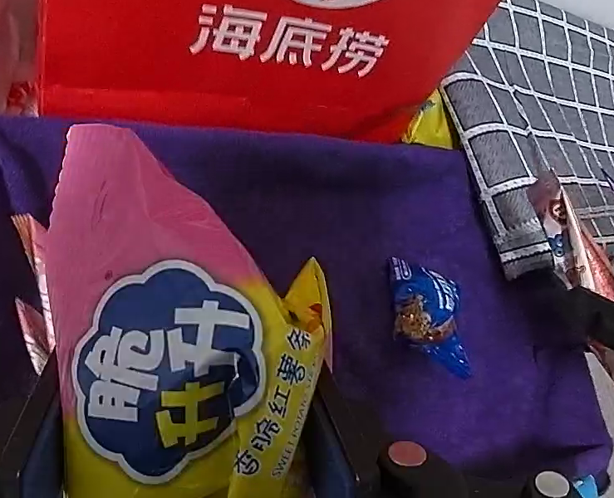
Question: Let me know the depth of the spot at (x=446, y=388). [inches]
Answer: about 10.5 in

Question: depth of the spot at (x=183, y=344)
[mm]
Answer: about 81 mm

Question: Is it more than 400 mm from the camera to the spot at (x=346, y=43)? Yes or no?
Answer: no

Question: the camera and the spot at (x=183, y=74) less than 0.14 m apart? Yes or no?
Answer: no

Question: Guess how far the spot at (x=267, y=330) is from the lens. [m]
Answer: about 0.087 m

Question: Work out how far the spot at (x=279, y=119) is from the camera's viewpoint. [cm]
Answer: about 26.4 cm

